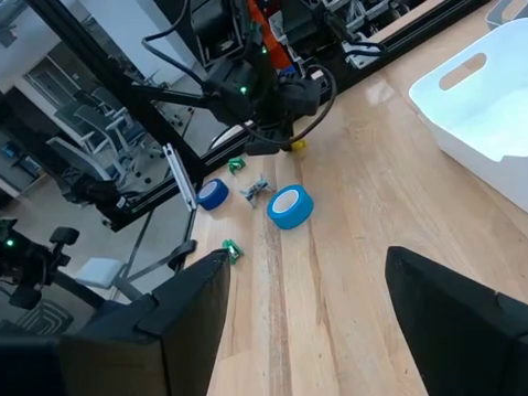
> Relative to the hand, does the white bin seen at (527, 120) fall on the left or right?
right
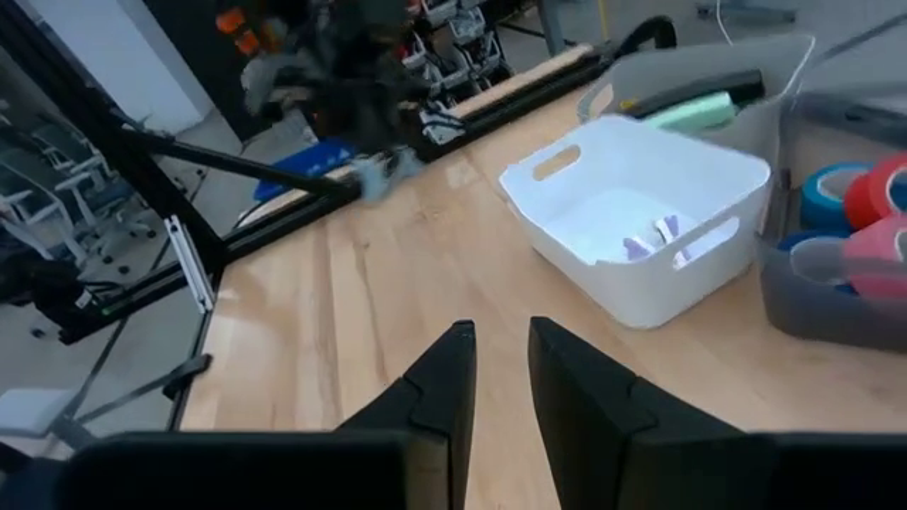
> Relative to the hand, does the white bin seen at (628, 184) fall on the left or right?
right
